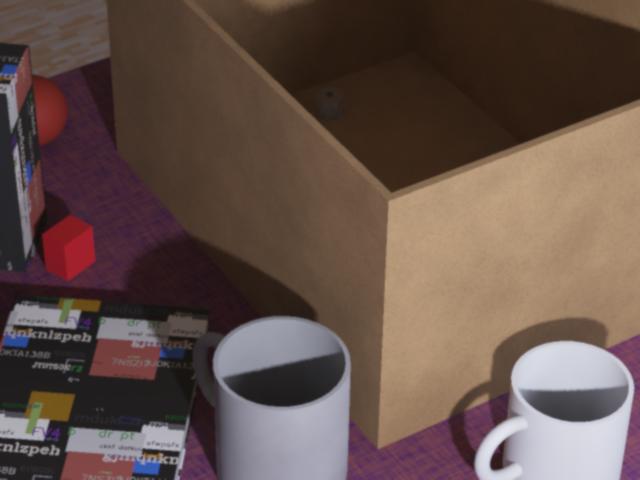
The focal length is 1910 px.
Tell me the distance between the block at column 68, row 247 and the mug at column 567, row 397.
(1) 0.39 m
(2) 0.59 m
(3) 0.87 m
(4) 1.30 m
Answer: (1) 0.39 m
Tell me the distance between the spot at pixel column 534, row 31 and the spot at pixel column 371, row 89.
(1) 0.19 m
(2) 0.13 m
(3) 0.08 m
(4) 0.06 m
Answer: (1) 0.19 m
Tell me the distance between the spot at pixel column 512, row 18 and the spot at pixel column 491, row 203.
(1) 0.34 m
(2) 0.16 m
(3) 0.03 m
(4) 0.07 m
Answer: (1) 0.34 m
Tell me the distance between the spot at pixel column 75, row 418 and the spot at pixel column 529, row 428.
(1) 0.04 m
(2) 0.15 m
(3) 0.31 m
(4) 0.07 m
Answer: (3) 0.31 m
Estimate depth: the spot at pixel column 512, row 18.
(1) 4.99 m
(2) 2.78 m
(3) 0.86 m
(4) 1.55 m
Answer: (4) 1.55 m
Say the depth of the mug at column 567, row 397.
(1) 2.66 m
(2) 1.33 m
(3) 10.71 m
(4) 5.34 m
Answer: (2) 1.33 m
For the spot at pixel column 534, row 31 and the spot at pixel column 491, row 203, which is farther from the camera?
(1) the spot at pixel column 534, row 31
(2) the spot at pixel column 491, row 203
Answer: (1) the spot at pixel column 534, row 31
